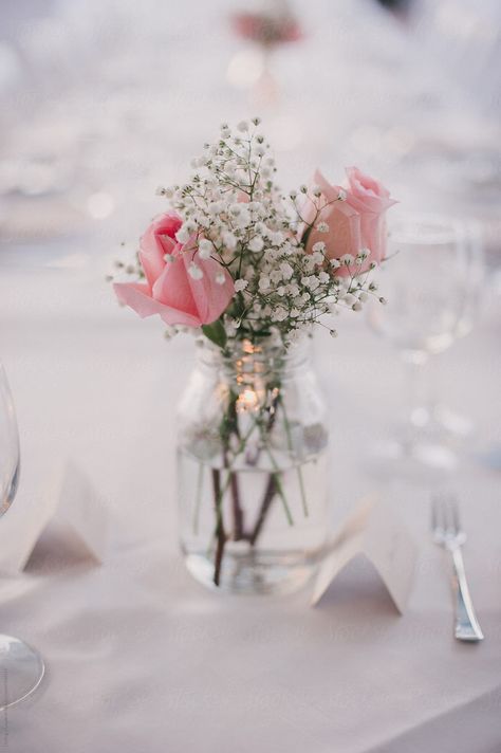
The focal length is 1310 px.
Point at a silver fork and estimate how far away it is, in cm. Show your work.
Pixel: (453, 546)
Edges: (441, 496), (471, 640)
Apparent size = sqrt((471 - 441)**2 + (640 - 496)**2) = 147 px
Actual size ~ 8.6 cm
Depth = focal length * actual size / apparent size = 1310 * 8.6 / 147 = 76.6 cm
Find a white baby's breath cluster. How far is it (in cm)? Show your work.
Pixel: (261, 240)
Edges: (204, 145), (333, 333)
Apparent size = sqrt((333 - 204)**2 + (333 - 145)**2) = 228 px
Actual size ~ 11.4 cm
Depth = focal length * actual size / apparent size = 1310 * 11.4 / 228 = 65.5 cm
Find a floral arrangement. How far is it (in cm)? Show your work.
Pixel: (254, 305)
Edges: (219, 584), (257, 121)
Apparent size = sqrt((257 - 219)**2 + (584 - 121)**2) = 465 px
Actual size ~ 23.4 cm
Depth = focal length * actual size / apparent size = 1310 * 23.4 / 465 = 65.9 cm
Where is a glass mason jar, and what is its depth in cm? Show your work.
Pixel: (252, 467)
Edges: (252, 592), (254, 345)
Apparent size = sqrt((254 - 252)**2 + (592 - 345)**2) = 247 px
Actual size ~ 13.8 cm
Depth = focal length * actual size / apparent size = 1310 * 13.8 / 247 = 73.2 cm
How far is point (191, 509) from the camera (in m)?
0.739
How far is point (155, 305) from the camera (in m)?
0.637
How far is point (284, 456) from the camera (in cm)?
72.8
